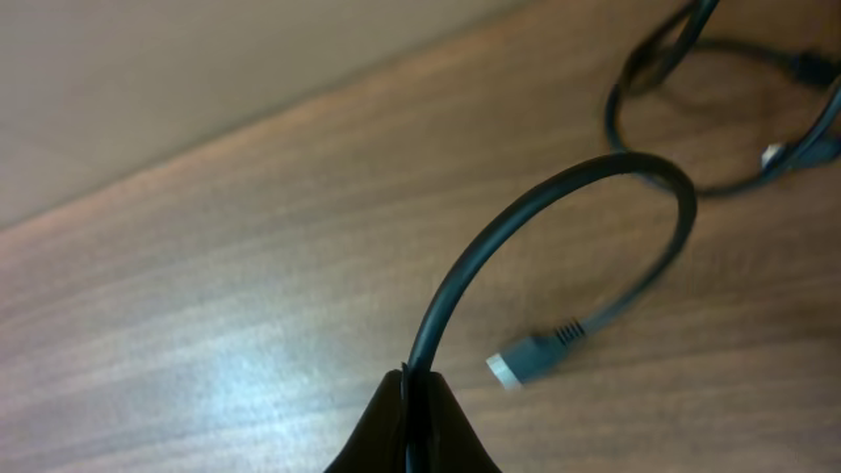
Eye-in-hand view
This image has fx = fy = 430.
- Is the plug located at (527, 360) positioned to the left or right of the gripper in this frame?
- Right.
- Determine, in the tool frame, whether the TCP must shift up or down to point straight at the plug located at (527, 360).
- Down.
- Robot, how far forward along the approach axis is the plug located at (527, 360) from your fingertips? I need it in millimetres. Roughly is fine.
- 119 mm.
